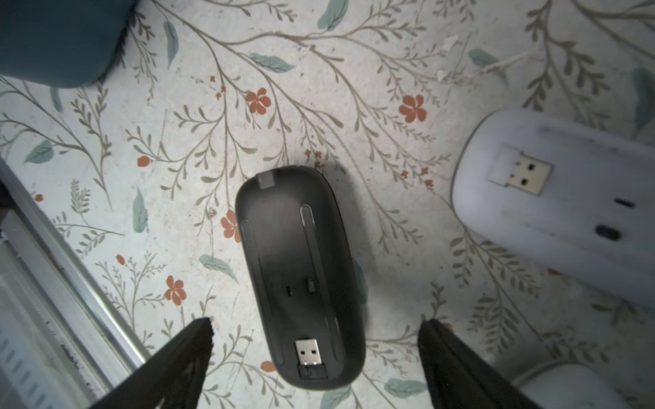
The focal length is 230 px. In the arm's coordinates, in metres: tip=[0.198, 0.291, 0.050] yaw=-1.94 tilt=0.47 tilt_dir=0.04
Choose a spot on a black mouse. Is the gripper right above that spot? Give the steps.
Black mouse: at (301, 276)
Where the gripper would land: (324, 315)
Gap right in the image: about -0.011 m
Gap up in the image: about 0.016 m
Image right, in the arm's axes = (cos(yaw), sin(yaw)) = (cos(-1.94), sin(-1.94)) = (-0.361, -0.933)
Image up, in the arm's axes = (-sin(yaw), cos(yaw)) = (0.933, -0.361)
Move = gap right * image right + gap up * image up = -0.011 * (-0.361, -0.933) + 0.016 * (0.933, -0.361) = (0.019, 0.004) m
New position = tip + move = (0.198, 0.291) + (0.019, 0.004) = (0.217, 0.295) m
Distance to move = sqrt(0.019^2 + 0.004^2) = 0.019 m
Lined up (within 0.02 m)? 0.019 < 0.02, so yes
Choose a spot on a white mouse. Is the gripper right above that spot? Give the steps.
White mouse: at (553, 218)
Where the gripper would land: (324, 315)
Gap right in the image: about 0.090 m
Gap up in the image: about 0.044 m
Image right, in the arm's axes = (cos(yaw), sin(yaw)) = (cos(-1.94), sin(-1.94)) = (-0.361, -0.933)
Image up, in the arm's axes = (-sin(yaw), cos(yaw)) = (0.933, -0.361)
Move = gap right * image right + gap up * image up = 0.090 * (-0.361, -0.933) + 0.044 * (0.933, -0.361) = (0.009, -0.100) m
New position = tip + move = (0.198, 0.291) + (0.009, -0.100) = (0.207, 0.191) m
Distance to move = sqrt(0.009^2 + (-0.100)^2) = 0.100 m
Lined up (within 0.02 m)? 0.100 >= 0.02, so no
